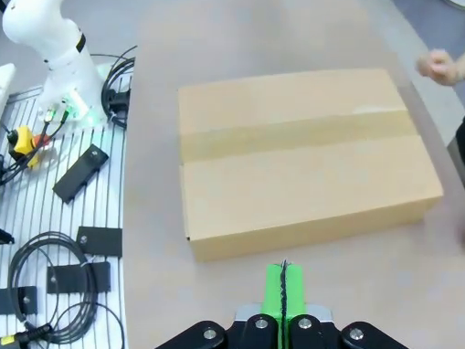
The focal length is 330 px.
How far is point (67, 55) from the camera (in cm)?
60.8
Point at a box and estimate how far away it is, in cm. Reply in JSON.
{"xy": [303, 158], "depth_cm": 43.0}
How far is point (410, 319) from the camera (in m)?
0.440
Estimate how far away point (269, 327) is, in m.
0.101
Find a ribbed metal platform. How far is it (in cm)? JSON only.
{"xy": [26, 208], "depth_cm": 65.0}
